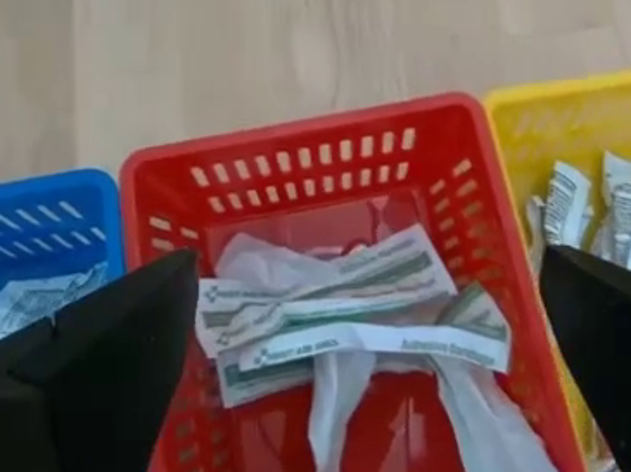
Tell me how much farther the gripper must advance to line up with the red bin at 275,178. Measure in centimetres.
8.7 cm.

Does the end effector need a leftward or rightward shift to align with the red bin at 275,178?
Left.

